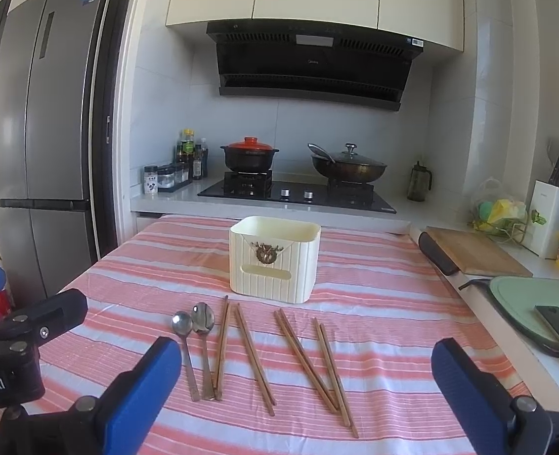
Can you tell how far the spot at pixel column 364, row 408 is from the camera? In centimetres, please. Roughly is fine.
About 32 centimetres.
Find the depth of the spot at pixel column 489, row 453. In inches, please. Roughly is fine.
About 2 inches.
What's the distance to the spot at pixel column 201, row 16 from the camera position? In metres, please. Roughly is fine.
About 1.02 metres.
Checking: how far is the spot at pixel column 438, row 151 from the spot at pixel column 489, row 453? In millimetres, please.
About 1458 millimetres.
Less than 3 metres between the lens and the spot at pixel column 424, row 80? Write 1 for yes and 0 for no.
1
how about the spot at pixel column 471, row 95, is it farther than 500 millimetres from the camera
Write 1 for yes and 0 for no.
1
